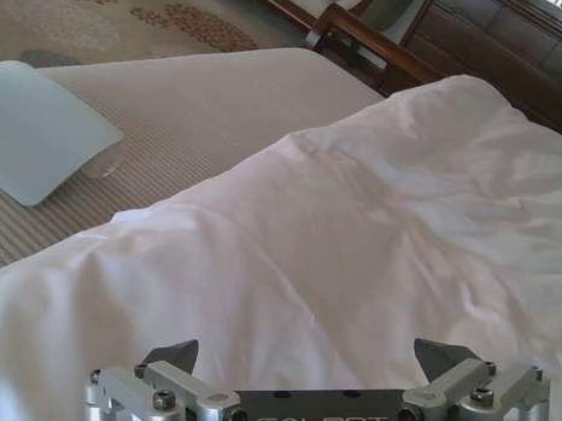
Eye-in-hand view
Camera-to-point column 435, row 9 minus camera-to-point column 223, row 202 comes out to 237 cm.
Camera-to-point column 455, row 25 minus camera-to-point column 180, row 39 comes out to 39 cm.
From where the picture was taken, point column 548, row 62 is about 255 cm away.
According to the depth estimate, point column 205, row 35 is 248 cm from the camera.
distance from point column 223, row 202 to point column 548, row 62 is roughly 274 cm
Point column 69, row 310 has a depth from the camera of 23 cm.
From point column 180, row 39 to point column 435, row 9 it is 144 cm.
